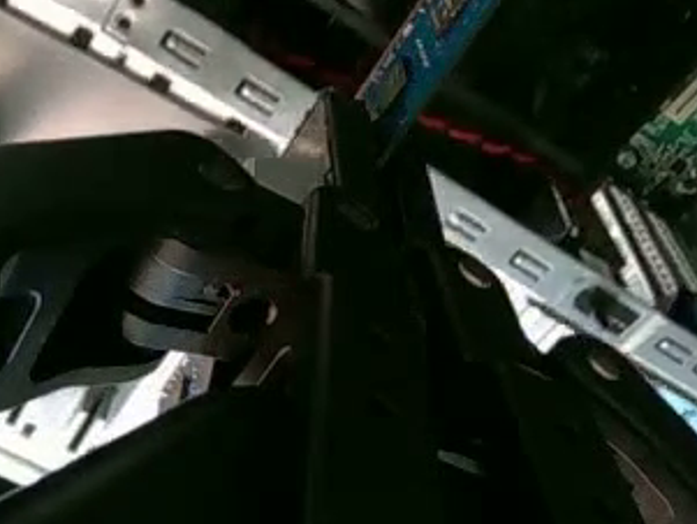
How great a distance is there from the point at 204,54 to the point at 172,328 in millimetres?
128

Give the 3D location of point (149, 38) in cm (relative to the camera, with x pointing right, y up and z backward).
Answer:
(-4.9, 5.5, -22.2)

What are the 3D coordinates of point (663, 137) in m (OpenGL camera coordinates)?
(0.138, 0.055, -0.409)

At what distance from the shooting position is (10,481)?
546 millimetres

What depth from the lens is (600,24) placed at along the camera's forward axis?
1.250 feet

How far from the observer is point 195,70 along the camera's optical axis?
22.7 centimetres

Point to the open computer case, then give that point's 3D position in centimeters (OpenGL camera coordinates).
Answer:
(184, 49), at (-4.1, 5.3, -22.4)

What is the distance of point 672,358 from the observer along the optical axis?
0.902ft

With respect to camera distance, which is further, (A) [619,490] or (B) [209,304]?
(B) [209,304]

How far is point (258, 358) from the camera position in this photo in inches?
4.24

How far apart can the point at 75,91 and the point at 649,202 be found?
0.871 feet

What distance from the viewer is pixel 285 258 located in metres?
0.122

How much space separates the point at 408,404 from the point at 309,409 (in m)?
0.011

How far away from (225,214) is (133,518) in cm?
5.4

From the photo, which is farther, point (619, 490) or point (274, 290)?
point (274, 290)

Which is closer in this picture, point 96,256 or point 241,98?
point 96,256

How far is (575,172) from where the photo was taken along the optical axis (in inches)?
10.23

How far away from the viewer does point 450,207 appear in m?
0.247
